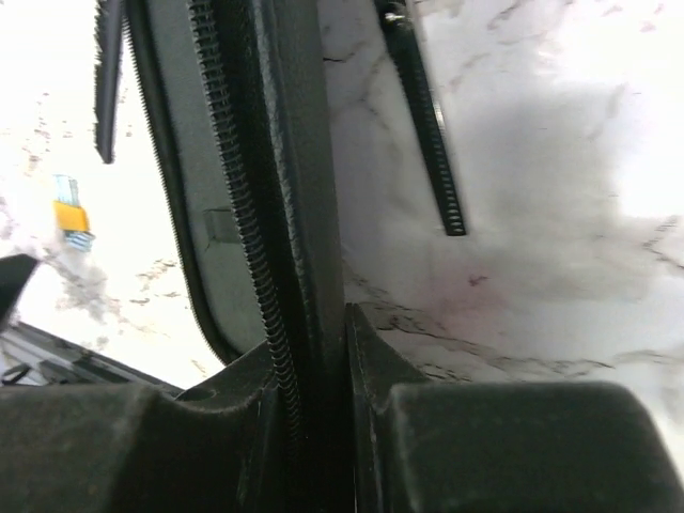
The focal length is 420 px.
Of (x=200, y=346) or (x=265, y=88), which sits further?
(x=200, y=346)

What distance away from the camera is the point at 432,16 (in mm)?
128

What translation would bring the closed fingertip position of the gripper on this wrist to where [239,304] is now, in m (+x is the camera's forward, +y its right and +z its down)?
(0.071, -0.049, 0.004)

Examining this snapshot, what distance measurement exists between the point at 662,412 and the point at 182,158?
0.22m

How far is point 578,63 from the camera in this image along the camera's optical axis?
11.0cm

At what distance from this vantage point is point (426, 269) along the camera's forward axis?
0.516 feet

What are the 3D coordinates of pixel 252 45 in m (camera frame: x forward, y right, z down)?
(0.085, -0.019, -0.043)

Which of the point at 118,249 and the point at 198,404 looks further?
the point at 118,249

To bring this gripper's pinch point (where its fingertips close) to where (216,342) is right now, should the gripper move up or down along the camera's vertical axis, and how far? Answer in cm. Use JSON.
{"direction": "down", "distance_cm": 2.8}

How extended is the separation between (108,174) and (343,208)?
0.634 ft

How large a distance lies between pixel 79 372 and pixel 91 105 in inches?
12.07

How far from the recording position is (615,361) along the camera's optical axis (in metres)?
0.13

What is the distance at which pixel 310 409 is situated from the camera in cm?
9.7

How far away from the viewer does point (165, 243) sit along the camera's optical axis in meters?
0.26

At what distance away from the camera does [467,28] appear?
12.3 centimetres

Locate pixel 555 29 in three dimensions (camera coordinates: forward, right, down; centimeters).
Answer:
(11.1, 5.6, -6.1)

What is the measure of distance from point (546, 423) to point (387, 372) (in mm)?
54

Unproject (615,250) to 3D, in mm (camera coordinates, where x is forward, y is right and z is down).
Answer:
(119, 77, -2)

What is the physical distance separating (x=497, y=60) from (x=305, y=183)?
0.07m

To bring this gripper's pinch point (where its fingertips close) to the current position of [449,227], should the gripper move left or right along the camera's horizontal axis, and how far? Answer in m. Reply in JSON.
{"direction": "right", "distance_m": 0.042}

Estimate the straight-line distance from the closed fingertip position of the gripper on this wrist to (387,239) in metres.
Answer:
0.04

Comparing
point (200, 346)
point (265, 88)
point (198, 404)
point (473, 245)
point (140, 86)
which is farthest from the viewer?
point (200, 346)

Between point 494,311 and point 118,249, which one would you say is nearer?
point 494,311

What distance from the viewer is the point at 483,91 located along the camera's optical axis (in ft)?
0.41

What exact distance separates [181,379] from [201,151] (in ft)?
0.61

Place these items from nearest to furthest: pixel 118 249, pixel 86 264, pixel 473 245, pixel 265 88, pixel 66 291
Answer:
1. pixel 265 88
2. pixel 473 245
3. pixel 118 249
4. pixel 86 264
5. pixel 66 291

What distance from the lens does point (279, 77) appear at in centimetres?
8.8
